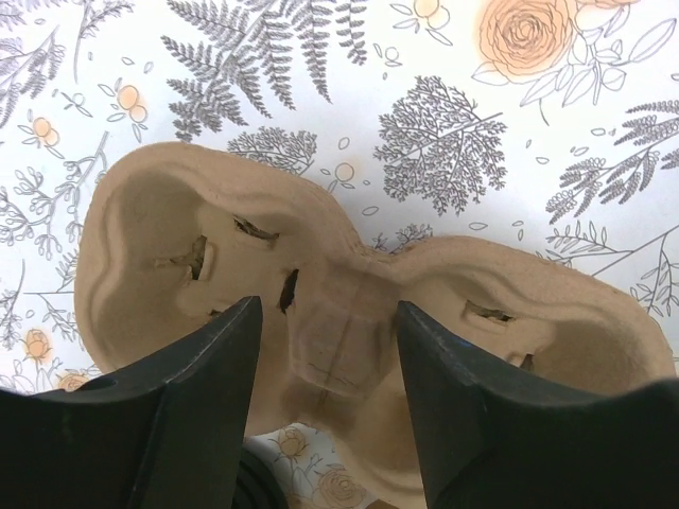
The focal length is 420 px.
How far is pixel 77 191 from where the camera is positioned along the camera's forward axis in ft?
0.77

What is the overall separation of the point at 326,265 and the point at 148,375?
2.88 inches

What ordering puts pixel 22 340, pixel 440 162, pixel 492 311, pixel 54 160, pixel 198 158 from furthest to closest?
pixel 22 340, pixel 54 160, pixel 440 162, pixel 492 311, pixel 198 158

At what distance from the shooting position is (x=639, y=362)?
4.97 inches

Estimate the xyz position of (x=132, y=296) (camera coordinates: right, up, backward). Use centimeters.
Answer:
(-7.8, -1.5, -16.1)

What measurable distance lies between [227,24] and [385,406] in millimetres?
188

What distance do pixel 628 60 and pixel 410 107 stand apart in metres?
0.09

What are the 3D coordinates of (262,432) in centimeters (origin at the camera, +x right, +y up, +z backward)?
(-2.7, -6.8, -16.1)

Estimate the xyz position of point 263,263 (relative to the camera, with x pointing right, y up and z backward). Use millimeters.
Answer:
(-29, -2, -182)

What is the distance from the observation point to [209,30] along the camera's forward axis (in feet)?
0.66

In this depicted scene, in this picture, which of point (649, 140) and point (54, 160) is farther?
point (54, 160)

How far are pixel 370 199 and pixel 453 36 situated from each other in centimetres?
8.1

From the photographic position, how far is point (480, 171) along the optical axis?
0.628ft

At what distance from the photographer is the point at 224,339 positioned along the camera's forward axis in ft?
0.33

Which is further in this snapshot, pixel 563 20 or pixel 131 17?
pixel 131 17

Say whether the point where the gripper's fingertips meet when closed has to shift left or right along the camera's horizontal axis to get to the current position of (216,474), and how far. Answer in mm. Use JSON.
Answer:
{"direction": "left", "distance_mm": 25}

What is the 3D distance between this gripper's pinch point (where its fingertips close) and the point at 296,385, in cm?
3.1

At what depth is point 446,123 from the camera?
0.19 meters

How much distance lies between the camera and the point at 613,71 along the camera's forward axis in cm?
17.3

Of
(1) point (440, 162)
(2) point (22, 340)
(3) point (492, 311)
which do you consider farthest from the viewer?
(2) point (22, 340)

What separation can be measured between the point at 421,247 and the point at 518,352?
0.07 m

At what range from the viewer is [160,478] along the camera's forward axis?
0.219 feet

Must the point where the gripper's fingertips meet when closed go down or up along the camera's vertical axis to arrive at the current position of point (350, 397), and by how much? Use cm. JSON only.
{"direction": "down", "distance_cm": 3.2}

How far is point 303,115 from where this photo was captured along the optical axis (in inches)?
7.93

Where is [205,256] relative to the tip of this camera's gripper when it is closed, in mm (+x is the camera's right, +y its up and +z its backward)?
(-54, 19, -34)

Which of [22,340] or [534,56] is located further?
[22,340]

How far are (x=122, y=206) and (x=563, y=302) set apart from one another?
0.15m
